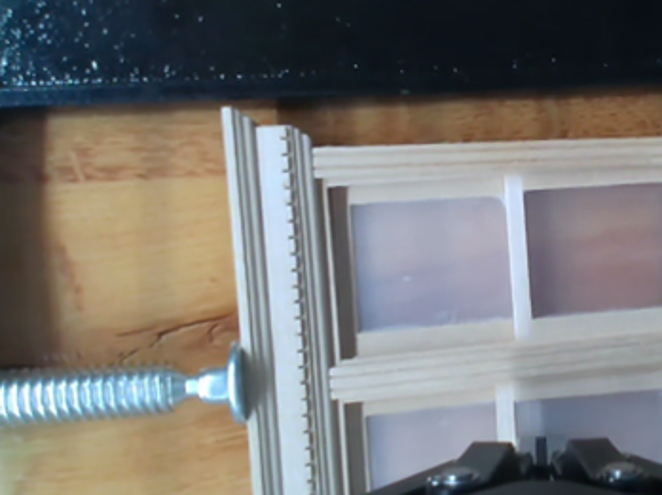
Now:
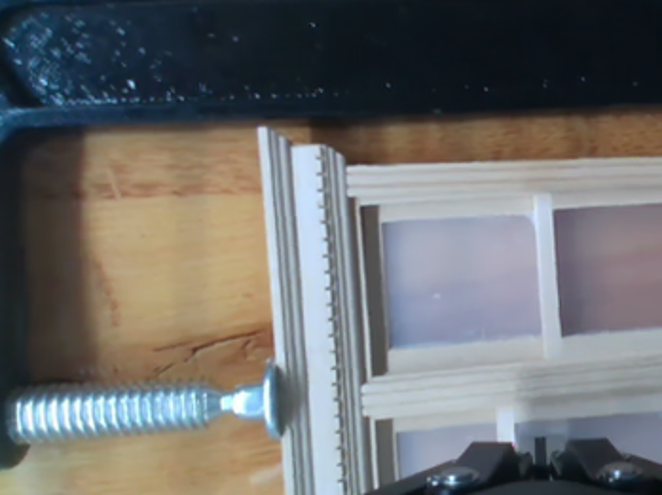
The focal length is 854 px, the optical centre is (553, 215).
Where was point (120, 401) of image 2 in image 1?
[82, 385]
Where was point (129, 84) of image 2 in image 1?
[92, 65]
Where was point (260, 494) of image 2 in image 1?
[229, 479]
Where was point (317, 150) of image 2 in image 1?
[282, 131]
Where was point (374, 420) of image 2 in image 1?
[343, 403]
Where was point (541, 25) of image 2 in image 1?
[510, 5]
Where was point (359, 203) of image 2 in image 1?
[326, 185]
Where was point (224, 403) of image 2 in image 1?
[189, 386]
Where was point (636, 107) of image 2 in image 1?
[607, 88]
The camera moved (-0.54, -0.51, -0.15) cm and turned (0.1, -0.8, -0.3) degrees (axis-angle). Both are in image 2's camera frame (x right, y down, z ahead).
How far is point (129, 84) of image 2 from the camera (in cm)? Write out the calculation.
In image 1: (92, 65)
Lens distortion: small
Without the rotation = (92, 65) rotated by (-0.1, 0.8, 0.3) degrees = (108, 65)
Shift in x = 108 - 129 = -21 px
Pixels from centre = 108 - 553 = -445 px
Depth = (focal length * move right - pixels from centre * move ahead) / shift = (854 * (-0.54) - (-445) * (-0.15)) / (-21) = (-461.16 - 66.75) / (-21) = -527.91 / (-21) = 25.1 cm
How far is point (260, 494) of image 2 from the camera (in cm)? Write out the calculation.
In image 1: (229, 479)
Lens distortion: small
Without the rotation = (229, 479) rotated by (-0.1, 0.8, 0.3) degrees = (241, 478)
Shift in x = 241 - 260 = -19 px
Pixels from centre = 241 - 553 = -312 px
Depth = (focal length * move right - pixels from centre * move ahead) / shift = (854 * (-0.54) - (-312) * (-0.15)) / (-19) = (-461.16 - 46.8) / (-19) = -507.96 / (-19) = 26.7 cm
